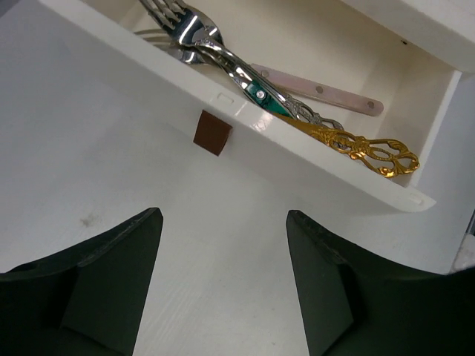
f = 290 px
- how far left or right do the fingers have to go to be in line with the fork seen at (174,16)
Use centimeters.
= 4.0 left
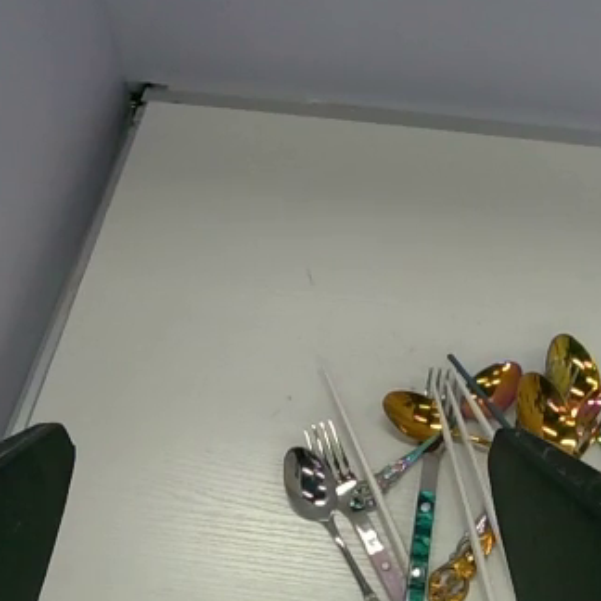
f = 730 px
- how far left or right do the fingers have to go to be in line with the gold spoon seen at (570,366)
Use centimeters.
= 19.8 right
